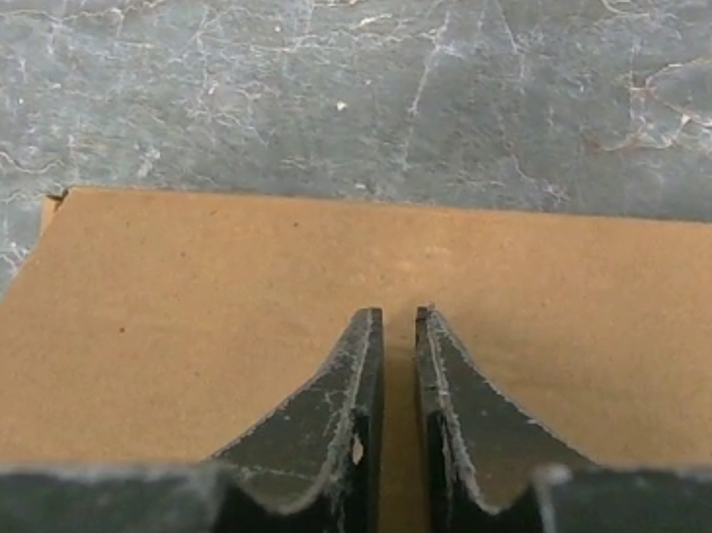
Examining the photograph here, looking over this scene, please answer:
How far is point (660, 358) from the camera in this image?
14.4 cm

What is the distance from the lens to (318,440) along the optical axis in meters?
0.09

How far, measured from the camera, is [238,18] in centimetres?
24.6

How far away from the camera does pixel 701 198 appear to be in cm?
20.1

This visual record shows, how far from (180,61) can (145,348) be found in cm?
12.0

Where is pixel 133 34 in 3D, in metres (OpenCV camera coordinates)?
(-0.074, -0.078, 0.257)

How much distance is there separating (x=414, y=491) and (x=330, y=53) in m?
0.14

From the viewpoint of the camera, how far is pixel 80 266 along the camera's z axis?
0.18 meters

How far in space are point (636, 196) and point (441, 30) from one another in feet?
0.25

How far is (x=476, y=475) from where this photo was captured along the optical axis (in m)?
0.07

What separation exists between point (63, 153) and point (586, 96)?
172 millimetres

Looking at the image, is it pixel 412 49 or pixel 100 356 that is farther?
pixel 412 49

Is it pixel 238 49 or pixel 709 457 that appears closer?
pixel 709 457

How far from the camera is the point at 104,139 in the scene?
25.8cm

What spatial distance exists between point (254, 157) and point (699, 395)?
0.15 meters

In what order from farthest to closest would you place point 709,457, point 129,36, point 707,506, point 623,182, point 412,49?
point 129,36 → point 412,49 → point 623,182 → point 709,457 → point 707,506

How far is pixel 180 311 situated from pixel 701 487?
0.14 metres

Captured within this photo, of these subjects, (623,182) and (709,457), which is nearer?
(709,457)

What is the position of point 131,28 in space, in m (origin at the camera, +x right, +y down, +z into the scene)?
(-0.075, -0.080, 0.257)

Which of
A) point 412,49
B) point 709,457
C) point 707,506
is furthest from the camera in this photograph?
point 412,49

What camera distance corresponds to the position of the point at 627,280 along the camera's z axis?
15.1 cm

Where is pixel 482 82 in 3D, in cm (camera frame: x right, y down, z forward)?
(3.7, -5.4, 22.1)

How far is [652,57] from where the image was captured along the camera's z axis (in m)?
0.21
